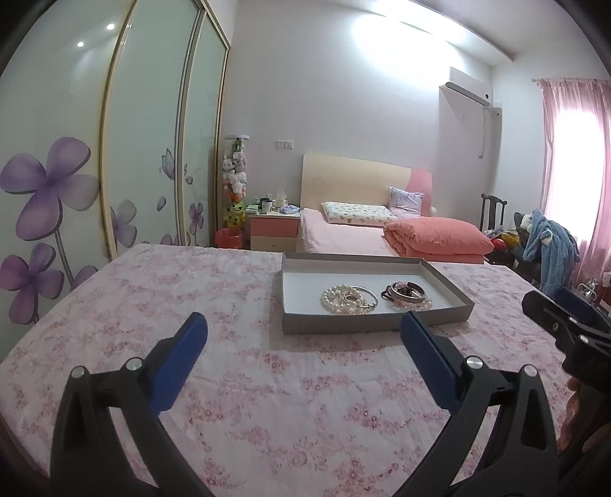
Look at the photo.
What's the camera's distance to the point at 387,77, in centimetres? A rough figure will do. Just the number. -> 195
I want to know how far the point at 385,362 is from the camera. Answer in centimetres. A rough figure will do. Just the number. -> 25
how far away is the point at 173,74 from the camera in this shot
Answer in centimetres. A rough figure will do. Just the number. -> 98
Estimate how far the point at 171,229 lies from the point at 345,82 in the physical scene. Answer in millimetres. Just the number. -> 2159
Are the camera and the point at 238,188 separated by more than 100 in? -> Nope.
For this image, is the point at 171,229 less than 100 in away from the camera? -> Yep.
